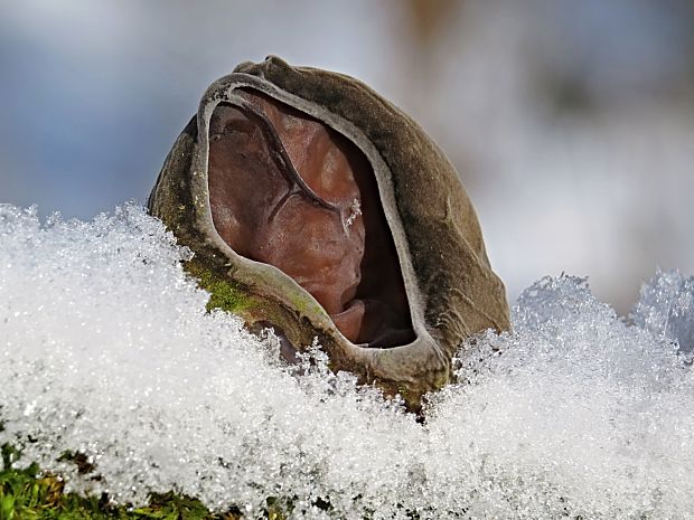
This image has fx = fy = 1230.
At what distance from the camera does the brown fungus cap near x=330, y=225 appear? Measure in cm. About 13.4 cm.
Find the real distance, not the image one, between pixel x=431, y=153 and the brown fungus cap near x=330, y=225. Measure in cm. approx 1.4 cm
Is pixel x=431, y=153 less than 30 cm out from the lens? yep
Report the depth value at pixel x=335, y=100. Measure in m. Its depth is about 0.129 m.
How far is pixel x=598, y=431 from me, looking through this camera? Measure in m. Its depth is about 0.123 m.
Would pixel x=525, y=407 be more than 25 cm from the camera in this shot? nope
